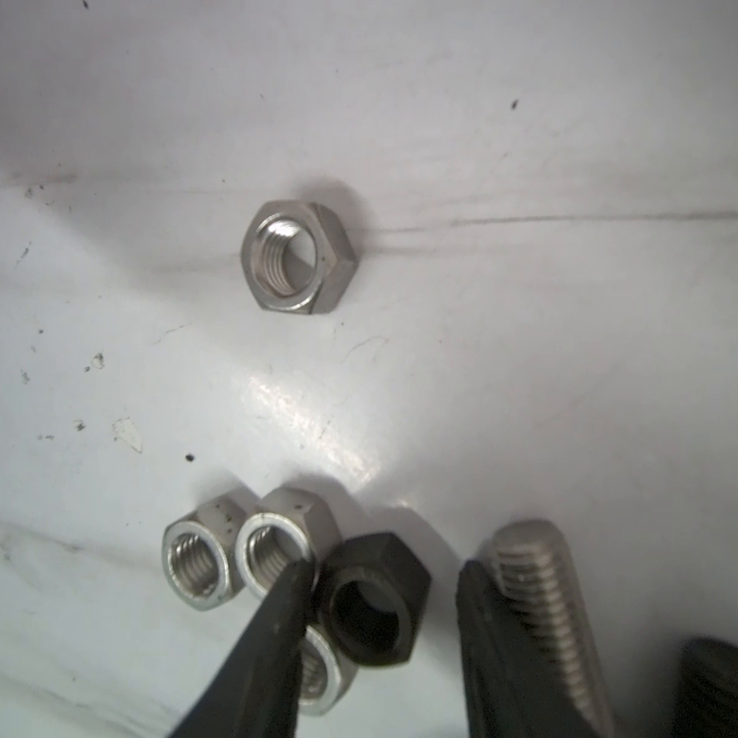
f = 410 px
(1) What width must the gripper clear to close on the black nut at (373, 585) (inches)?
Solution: Roughly 1.0 in.
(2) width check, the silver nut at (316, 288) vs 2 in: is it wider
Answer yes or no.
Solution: No.
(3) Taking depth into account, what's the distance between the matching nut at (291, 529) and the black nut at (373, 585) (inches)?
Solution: Roughly 0.9 in.
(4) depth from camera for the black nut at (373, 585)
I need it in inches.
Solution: Roughly 3.9 in.
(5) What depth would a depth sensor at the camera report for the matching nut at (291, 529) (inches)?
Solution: Roughly 3.9 in.
